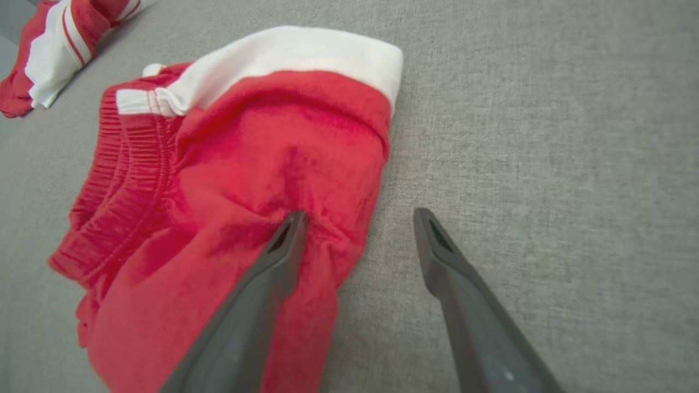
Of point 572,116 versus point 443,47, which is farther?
point 443,47

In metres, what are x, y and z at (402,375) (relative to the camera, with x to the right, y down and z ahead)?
(0.019, 0.066, 0.097)

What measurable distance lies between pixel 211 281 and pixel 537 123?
0.14 metres

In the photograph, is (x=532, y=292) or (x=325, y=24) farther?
(x=325, y=24)

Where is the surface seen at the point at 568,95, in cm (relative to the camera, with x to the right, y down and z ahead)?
(9.2, -4.2, 11.1)

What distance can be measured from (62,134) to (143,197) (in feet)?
0.76

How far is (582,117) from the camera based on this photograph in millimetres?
106

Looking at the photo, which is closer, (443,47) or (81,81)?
(443,47)

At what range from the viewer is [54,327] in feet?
0.56

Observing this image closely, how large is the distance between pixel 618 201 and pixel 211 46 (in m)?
0.27

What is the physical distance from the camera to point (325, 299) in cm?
9.5

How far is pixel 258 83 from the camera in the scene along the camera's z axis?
11.0cm

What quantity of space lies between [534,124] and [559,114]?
0.41 inches

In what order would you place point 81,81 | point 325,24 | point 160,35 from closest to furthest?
point 325,24
point 160,35
point 81,81

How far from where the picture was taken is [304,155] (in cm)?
10.4

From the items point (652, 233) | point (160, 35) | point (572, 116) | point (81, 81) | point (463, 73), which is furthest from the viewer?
point (81, 81)

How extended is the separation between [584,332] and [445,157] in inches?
3.04

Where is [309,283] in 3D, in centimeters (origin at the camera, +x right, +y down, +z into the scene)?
(-1.4, 3.1, 9.4)

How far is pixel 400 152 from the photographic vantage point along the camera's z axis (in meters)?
0.12

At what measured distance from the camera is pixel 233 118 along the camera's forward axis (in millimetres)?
120

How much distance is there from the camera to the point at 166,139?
5.14 inches

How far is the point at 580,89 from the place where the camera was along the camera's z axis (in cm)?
11.0

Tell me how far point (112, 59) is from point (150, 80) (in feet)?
0.75
